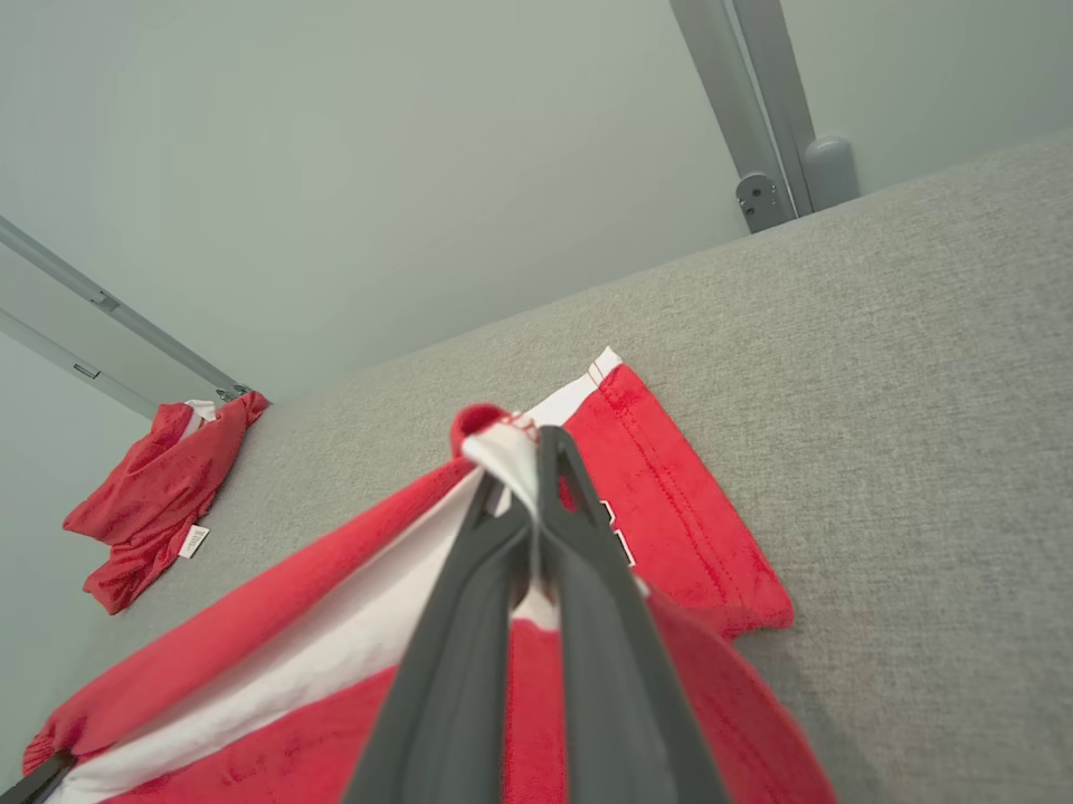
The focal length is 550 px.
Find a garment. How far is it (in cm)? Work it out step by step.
Location: (151, 498)
Edge pixels: (126, 453), (199, 516)
Apparent size = √((199 - 126)² + (516 - 453)²) = 96 px
Actual size ≈ 7.7 cm
Distance = focal length · actual size / apparent size = 550 · 7.7 / 96 = 44.1 cm
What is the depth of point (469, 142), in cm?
57.2
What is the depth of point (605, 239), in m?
0.630
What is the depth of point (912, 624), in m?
0.150
